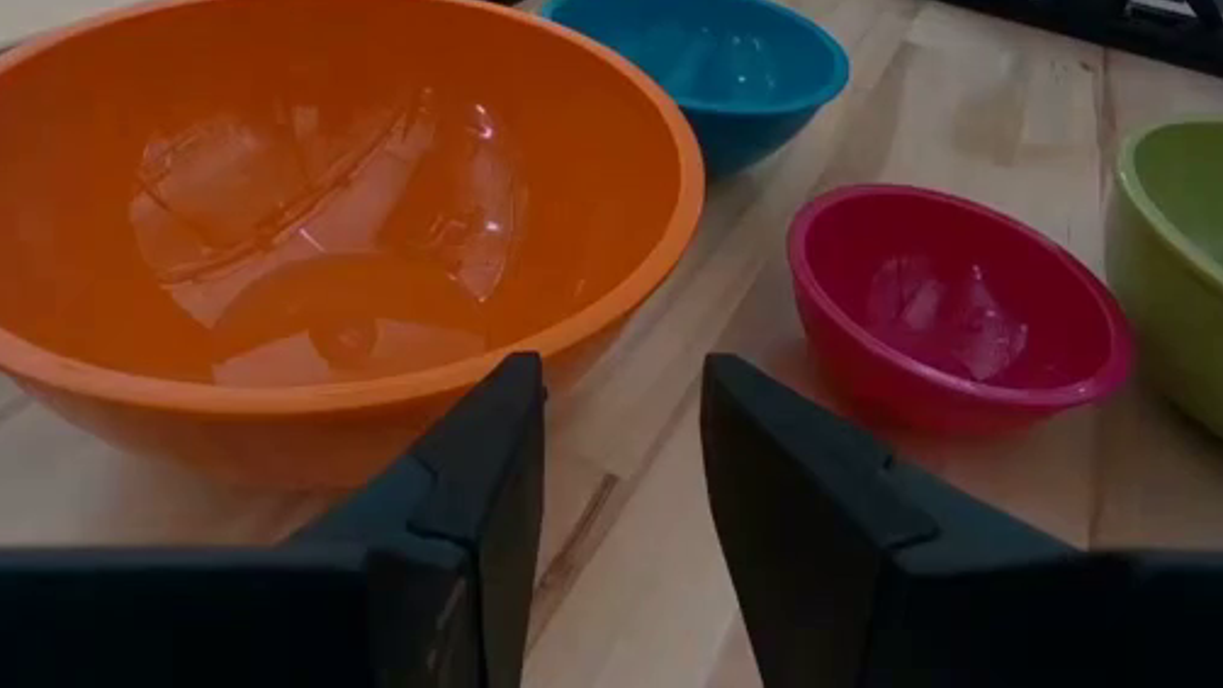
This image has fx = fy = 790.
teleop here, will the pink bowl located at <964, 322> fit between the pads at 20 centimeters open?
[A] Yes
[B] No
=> A
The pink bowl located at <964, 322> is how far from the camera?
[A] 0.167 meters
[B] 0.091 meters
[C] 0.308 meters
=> C
